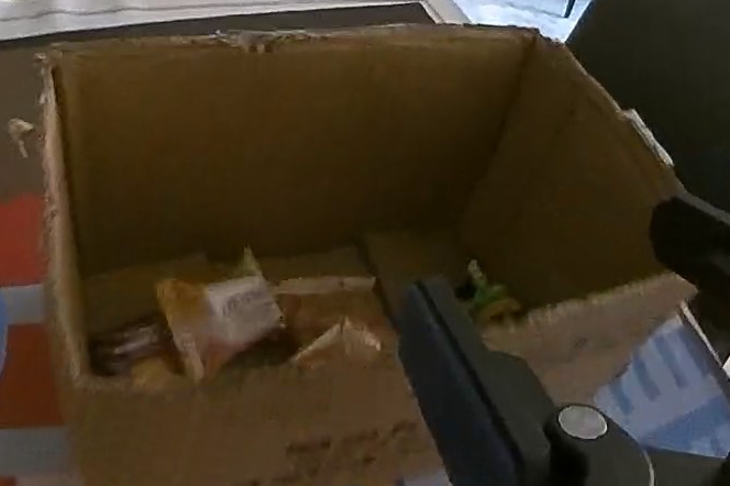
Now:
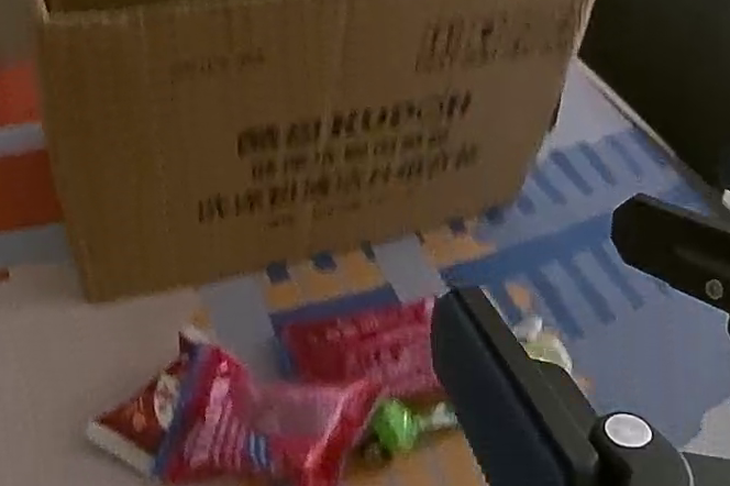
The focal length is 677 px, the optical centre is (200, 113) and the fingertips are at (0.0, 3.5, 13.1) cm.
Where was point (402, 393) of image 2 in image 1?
out of view
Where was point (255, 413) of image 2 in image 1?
out of view
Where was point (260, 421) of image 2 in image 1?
out of view
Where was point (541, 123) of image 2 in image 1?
[611, 375]
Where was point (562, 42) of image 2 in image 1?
[650, 330]
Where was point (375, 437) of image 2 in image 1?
out of view
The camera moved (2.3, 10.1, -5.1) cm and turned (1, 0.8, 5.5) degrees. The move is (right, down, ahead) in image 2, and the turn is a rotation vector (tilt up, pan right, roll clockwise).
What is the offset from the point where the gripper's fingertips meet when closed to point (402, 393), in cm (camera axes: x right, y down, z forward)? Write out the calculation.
Match in image 1: out of view, so can't triangulate
Depth ≈ 24.2 cm
Right of the camera ≈ 8.0 cm
Down from the camera ≈ 11.0 cm
Offset = (right, down, depth) - fingertips = (8.0, 11.0, 24.2) - (0.0, 3.5, 13.1) = (8.0, 7.5, 11.1) cm
If I closed now, would that point be between the fingertips? no
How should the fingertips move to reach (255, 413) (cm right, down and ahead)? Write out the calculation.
Match in image 1: out of view, so can't triangulate
Depth ≈ 22.2 cm
Right of the camera ≈ 1.9 cm
Down from the camera ≈ 10.6 cm
Offset = (right, down, depth) - fingertips = (1.9, 10.6, 22.2) - (0.0, 3.5, 13.1) = (1.9, 7.1, 9.1) cm
If I closed now, would that point be between the fingertips? no
